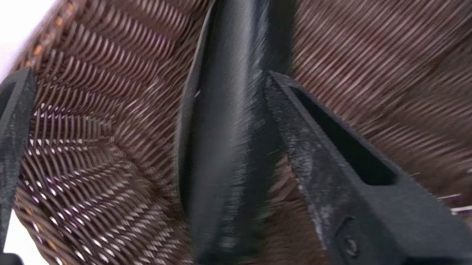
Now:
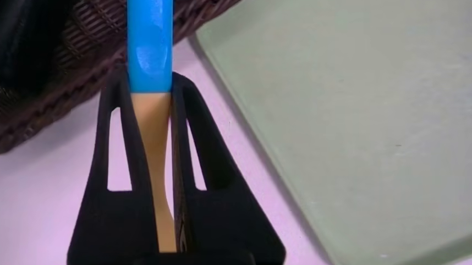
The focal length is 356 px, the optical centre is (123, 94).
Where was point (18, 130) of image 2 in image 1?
out of view
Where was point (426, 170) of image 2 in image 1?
out of view
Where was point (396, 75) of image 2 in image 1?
out of view
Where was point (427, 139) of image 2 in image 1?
out of view
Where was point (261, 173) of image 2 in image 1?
out of view
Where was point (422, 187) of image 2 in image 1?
out of view
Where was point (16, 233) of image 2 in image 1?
out of view
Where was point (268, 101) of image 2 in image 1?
out of view
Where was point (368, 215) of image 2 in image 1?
out of view
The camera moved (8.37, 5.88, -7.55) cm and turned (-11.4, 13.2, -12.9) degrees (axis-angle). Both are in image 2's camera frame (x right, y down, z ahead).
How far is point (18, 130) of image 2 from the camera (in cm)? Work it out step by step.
Same point in image 1: out of view, so can't triangulate
Depth ~ 24.5 cm
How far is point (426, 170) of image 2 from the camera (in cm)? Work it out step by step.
Same point in image 1: out of view, so can't triangulate
Depth ~ 26.8 cm
